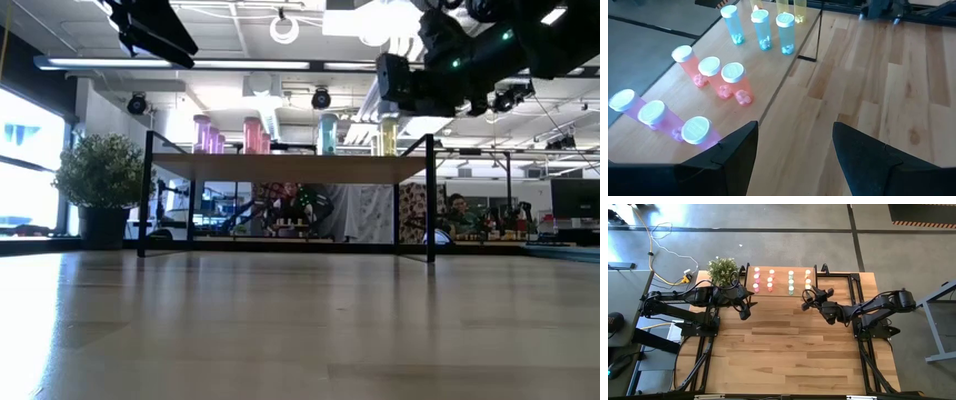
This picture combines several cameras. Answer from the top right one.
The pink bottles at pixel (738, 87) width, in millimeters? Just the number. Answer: 25
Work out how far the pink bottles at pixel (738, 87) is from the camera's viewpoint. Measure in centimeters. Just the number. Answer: 21.4
